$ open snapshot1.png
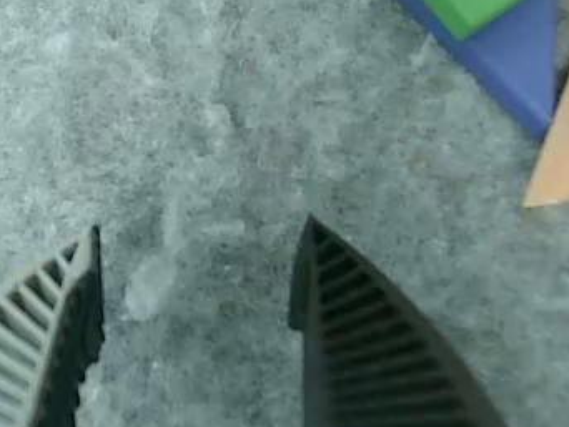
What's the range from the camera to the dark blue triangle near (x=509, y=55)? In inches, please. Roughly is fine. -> 6
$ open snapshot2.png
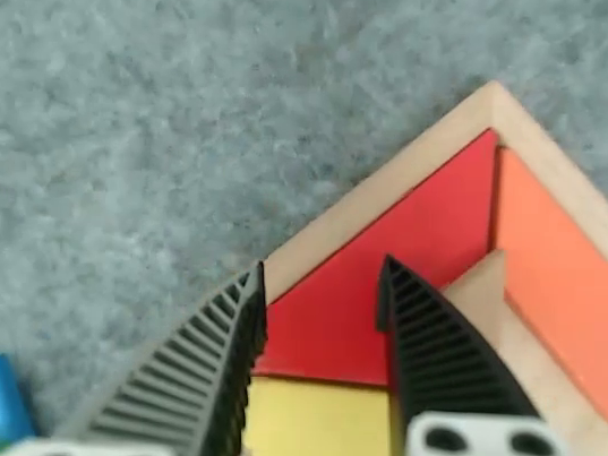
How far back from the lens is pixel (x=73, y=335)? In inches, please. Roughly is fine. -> 6
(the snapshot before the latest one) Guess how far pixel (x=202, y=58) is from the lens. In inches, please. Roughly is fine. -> 6
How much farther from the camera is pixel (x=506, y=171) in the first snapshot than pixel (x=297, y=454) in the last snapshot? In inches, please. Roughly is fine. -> 1
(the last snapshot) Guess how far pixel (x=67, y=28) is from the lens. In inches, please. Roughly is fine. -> 6
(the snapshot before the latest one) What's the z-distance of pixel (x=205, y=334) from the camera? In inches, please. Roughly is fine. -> 6
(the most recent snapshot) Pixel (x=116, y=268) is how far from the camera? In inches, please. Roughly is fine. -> 6
